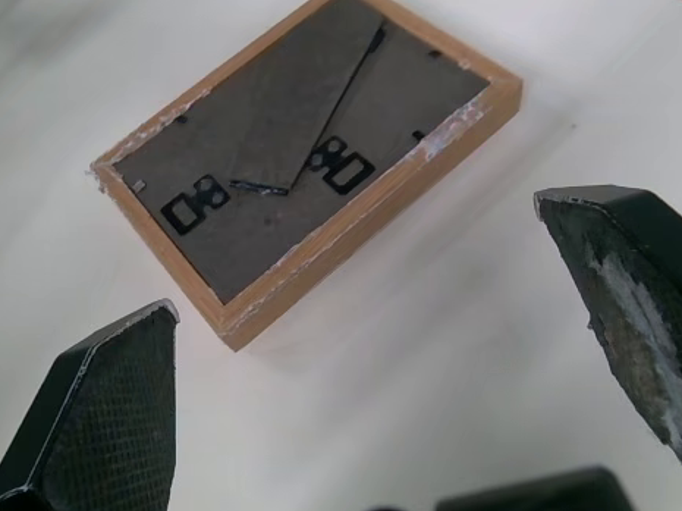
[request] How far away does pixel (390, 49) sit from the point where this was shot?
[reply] The distance from the camera to pixel (390, 49) is 23.4 centimeters.
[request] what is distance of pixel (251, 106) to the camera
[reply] From the lens, pixel (251, 106) is about 23.2 centimeters away.
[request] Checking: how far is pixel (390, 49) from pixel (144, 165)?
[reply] The actual distance between pixel (390, 49) and pixel (144, 165) is close to 11.1 centimeters.
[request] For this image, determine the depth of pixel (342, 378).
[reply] Pixel (342, 378) sits 19.7 centimeters from the camera.
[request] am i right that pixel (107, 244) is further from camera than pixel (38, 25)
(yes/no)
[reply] No.
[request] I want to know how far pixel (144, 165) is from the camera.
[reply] Judging by eye, pixel (144, 165) is 23.2 centimeters from the camera.
